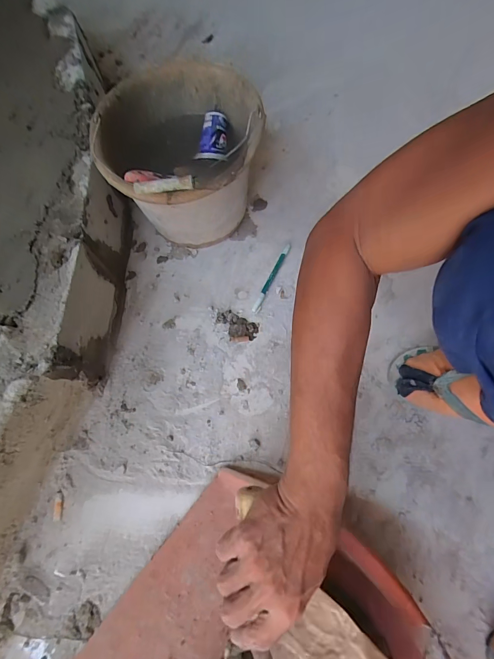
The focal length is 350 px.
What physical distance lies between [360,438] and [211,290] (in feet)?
1.144

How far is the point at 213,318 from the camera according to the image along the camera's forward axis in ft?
1.996

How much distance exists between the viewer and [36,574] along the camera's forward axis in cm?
47.6

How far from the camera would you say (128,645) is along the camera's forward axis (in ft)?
1.440

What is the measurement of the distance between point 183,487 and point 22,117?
67.3cm

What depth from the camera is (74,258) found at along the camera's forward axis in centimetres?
49.1

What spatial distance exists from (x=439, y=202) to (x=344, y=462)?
0.229 meters

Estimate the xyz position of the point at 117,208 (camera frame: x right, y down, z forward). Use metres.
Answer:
(-0.239, -0.225, 0.643)

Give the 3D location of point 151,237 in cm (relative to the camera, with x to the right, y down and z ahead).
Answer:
(-18.7, -18.0, 68.0)

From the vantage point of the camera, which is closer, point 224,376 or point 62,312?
point 62,312

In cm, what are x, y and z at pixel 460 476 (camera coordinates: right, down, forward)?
(30.2, 20.7, 49.1)

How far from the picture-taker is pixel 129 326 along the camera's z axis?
24.24 inches

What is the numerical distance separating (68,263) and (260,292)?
30.9 centimetres

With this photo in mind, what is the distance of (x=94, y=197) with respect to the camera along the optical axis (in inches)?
21.74

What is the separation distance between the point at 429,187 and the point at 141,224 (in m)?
0.594

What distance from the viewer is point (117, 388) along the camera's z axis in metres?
0.566

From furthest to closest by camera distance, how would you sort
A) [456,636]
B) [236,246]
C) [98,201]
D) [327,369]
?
[236,246] > [98,201] > [456,636] > [327,369]

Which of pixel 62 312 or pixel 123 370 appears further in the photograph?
pixel 123 370

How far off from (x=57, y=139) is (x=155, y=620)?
727mm

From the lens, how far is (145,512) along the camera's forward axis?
501 mm

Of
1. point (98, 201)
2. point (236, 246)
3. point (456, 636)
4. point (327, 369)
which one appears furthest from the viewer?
point (236, 246)

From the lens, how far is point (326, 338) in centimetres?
30.4

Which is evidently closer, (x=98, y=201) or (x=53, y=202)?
(x=53, y=202)
